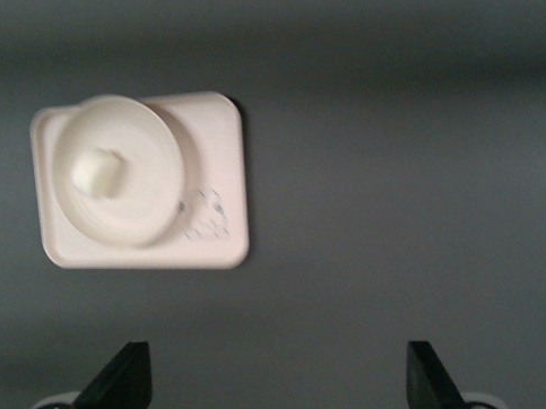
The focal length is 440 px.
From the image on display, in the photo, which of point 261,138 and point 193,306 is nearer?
point 261,138

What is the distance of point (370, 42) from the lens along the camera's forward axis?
0.512 meters

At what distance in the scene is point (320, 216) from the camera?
547mm

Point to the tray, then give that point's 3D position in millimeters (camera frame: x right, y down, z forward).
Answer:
(223,235), at (-64, 41, 581)

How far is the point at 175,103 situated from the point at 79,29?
17.6cm

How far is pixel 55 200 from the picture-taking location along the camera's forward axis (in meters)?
0.646

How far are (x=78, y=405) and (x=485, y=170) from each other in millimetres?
485

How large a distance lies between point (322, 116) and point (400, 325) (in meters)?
0.276

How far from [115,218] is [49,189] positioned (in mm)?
113

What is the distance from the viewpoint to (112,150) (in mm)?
611

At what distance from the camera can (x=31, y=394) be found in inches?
27.15

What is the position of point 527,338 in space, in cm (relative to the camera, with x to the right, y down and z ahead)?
(30.0, 15.8, 49.6)

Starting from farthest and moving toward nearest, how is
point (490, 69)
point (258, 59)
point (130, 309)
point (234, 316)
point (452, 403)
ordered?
point (130, 309), point (234, 316), point (258, 59), point (490, 69), point (452, 403)

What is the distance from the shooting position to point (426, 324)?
0.525m

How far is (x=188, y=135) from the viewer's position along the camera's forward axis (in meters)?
0.580

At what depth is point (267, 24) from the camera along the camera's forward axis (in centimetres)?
54.2

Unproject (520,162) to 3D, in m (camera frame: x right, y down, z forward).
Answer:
(0.283, -0.048, 0.480)

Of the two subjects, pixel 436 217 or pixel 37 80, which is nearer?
pixel 436 217
